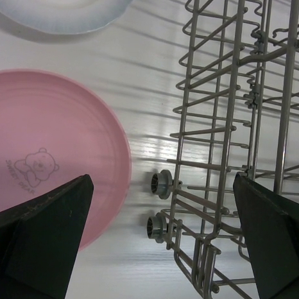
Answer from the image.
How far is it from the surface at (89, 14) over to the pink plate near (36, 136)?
approx. 152 mm
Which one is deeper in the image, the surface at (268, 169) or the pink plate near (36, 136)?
the surface at (268, 169)
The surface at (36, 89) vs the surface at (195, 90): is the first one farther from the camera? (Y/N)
N
